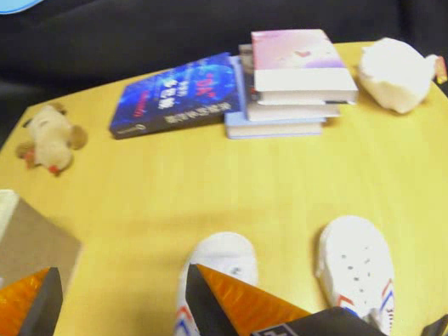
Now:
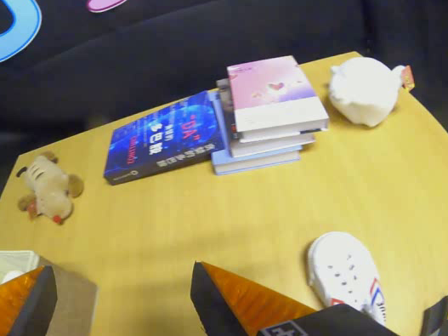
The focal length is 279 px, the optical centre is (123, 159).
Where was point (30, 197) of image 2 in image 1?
[29, 144]
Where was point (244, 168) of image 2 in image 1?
[260, 135]
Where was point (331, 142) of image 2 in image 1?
[356, 121]
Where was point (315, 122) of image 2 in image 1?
[342, 92]
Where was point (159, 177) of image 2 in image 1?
[167, 135]
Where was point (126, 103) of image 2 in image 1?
[143, 62]
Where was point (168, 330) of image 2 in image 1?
[153, 308]
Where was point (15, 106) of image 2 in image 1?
[30, 59]
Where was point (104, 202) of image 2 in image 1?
[106, 156]
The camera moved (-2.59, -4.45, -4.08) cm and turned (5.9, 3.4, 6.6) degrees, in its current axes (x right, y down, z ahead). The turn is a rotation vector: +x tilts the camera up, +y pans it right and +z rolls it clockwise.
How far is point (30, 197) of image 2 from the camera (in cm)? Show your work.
Match in image 1: (29, 144)
Lens distortion: too large to triangulate
Estimated depth ≈ 61.1 cm
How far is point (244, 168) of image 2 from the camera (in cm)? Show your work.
Match in image 1: (260, 135)
Lens distortion: too large to triangulate
Estimated depth ≈ 47.5 cm
